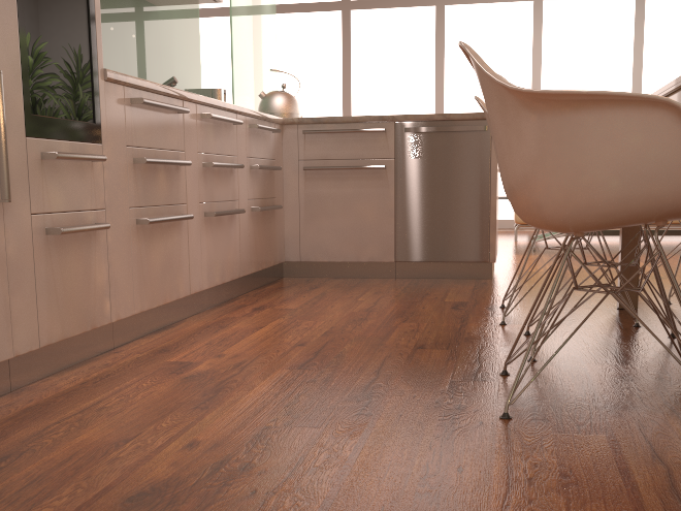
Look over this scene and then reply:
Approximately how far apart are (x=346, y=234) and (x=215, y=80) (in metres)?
5.85

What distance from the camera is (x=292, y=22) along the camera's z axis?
1032 cm

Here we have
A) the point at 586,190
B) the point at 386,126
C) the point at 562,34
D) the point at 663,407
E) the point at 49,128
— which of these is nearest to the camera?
the point at 586,190

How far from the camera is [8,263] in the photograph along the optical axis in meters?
2.35

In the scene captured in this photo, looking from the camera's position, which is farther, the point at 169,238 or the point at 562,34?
the point at 562,34

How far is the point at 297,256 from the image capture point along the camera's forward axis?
5.24 metres

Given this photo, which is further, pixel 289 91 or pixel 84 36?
pixel 289 91

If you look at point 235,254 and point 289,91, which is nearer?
point 235,254

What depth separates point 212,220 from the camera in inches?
156

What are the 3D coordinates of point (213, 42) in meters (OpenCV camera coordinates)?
(-1.44, -2.38, 10.50)

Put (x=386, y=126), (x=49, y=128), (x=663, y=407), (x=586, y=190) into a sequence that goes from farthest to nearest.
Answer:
1. (x=386, y=126)
2. (x=49, y=128)
3. (x=663, y=407)
4. (x=586, y=190)

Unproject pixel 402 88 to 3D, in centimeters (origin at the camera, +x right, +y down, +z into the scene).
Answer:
(68, -181, 1015)

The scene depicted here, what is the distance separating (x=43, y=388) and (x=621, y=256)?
7.95 feet

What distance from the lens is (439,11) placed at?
10010mm

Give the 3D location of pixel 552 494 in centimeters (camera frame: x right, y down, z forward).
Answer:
(36, 41, 153)

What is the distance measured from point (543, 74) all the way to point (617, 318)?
6.76 m

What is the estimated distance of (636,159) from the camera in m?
1.95

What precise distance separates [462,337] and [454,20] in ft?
24.4

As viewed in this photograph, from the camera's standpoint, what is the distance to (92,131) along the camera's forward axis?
9.32 feet

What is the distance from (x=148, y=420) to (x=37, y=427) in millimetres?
243

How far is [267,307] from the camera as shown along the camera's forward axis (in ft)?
13.1

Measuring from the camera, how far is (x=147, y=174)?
128 inches

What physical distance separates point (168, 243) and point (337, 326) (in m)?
0.72
